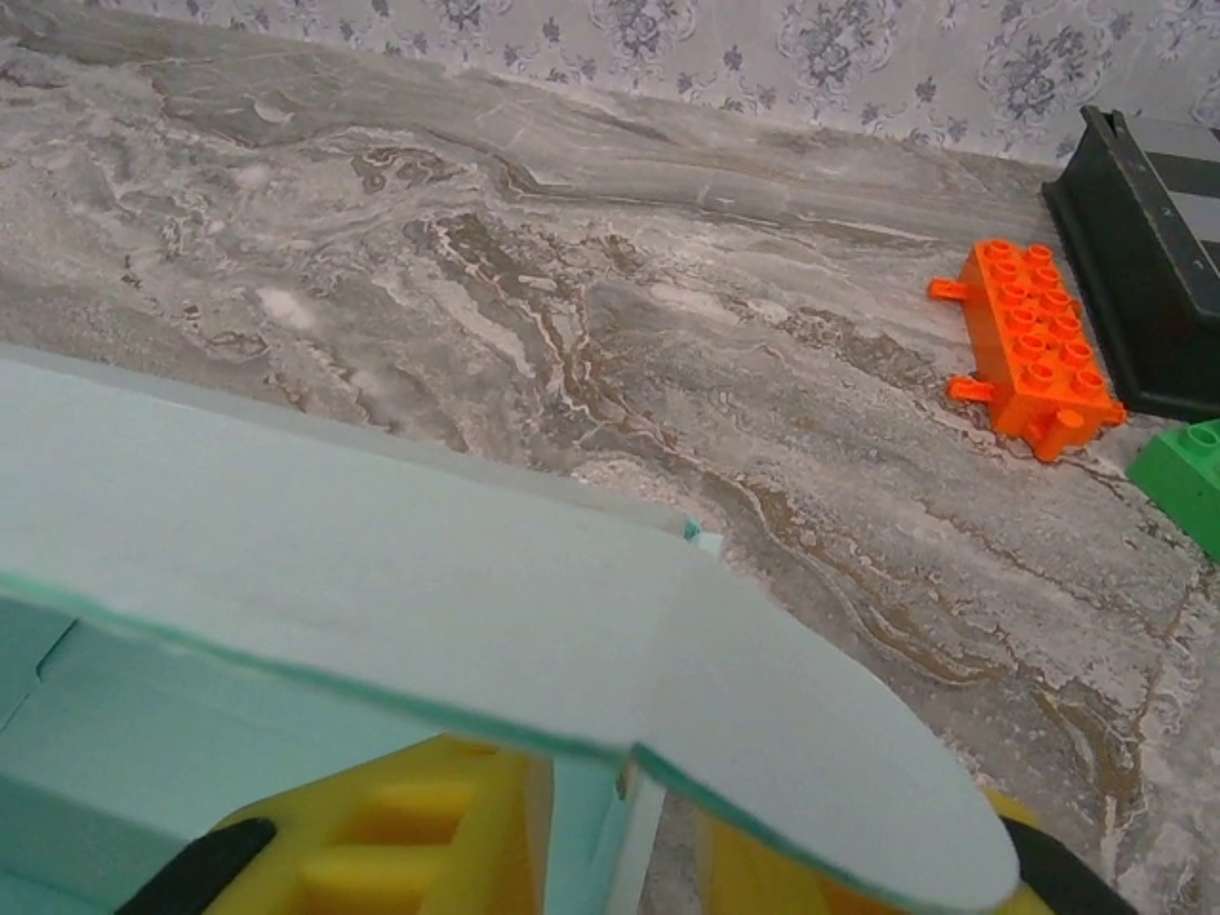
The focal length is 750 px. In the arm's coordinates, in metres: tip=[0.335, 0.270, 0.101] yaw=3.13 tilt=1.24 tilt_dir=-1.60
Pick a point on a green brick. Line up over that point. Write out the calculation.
Green brick: pixel (1175, 471)
Where the gripper would land: (621, 740)
Error right in the image ~ 0.178 m
Error up in the image ~ 0.119 m
Image right, in the arm's axes = (cos(yaw), sin(yaw)) = (cos(3.13), sin(3.13)) = (-1.000, 0.012)
Image up, in the arm's axes = (-sin(yaw), cos(yaw)) = (-0.012, -1.000)
Move = error right * image right + error up * image up = 0.178 * (-1.000, 0.012) + 0.119 * (-0.012, -1.000) = (-0.179, -0.117) m
Target = tip + move = (0.335, 0.270) + (-0.179, -0.117) = (0.156, 0.153) m
Distance to move = sqrt((-0.179)**2 + (-0.117)**2) = 0.214 m
Lined up before the move (within 0.02 m)? 0.214 >= 0.02, so no
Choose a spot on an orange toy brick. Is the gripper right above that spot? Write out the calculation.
Orange toy brick: pixel (1039, 382)
Where the gripper would land: (621, 740)
Error right in the image ~ 0.142 m
Error up in the image ~ 0.149 m
Image right, in the arm's axes = (cos(yaw), sin(yaw)) = (cos(3.13), sin(3.13)) = (-1.000, 0.012)
Image up, in the arm's axes = (-sin(yaw), cos(yaw)) = (-0.012, -1.000)
Move = error right * image right + error up * image up = 0.142 * (-1.000, 0.012) + 0.149 * (-0.012, -1.000) = (-0.144, -0.147) m
Target = tip + move = (0.335, 0.270) + (-0.144, -0.147) = (0.191, 0.123) m
Distance to move = sqrt((-0.144)**2 + (-0.147)**2) = 0.206 m
Lined up (within 0.02 m)? 0.206 >= 0.02, so no
